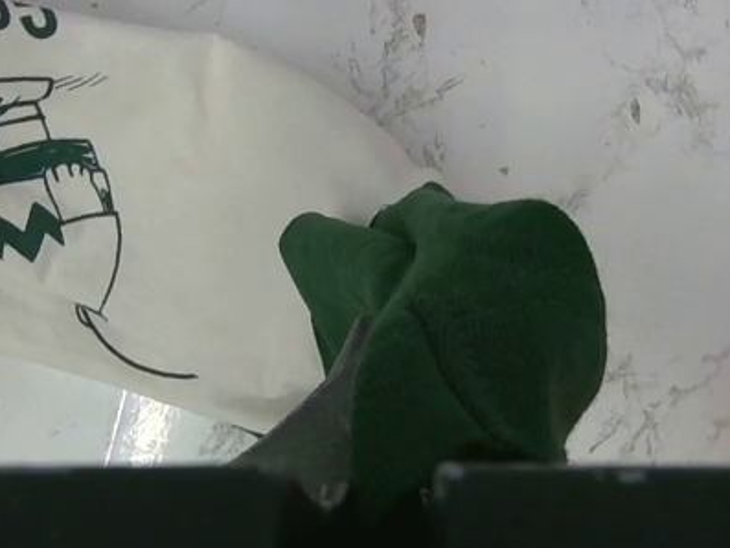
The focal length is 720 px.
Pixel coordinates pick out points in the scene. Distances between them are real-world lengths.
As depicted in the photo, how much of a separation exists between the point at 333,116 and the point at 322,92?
0.013 m

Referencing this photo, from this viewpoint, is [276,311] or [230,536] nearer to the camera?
[230,536]

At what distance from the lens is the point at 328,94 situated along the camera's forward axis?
1.080 ft

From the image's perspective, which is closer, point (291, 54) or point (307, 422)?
point (307, 422)

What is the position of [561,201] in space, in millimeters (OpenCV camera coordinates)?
(105, -39, 379)

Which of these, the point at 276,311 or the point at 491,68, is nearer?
the point at 276,311

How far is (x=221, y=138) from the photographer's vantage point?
32.6cm

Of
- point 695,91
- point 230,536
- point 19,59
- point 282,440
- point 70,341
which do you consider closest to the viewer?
point 230,536

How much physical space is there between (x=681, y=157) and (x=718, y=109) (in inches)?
1.39

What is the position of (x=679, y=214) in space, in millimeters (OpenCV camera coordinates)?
(168, -32, 375)

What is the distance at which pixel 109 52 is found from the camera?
1.057 ft

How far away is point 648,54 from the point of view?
0.386 meters

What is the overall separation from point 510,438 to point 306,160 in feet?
0.820

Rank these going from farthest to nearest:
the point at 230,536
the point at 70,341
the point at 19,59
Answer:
1. the point at 70,341
2. the point at 19,59
3. the point at 230,536

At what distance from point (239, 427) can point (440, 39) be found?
0.235 meters

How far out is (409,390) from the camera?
0.326 feet

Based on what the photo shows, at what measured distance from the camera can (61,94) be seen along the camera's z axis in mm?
326

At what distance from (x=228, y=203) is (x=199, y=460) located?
0.445 feet

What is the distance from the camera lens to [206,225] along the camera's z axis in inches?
13.15

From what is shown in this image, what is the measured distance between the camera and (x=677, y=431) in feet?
1.187

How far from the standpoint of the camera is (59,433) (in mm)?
379

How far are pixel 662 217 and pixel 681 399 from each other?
0.095 meters

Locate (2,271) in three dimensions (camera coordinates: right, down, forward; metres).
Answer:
(-0.170, -0.002, 0.346)
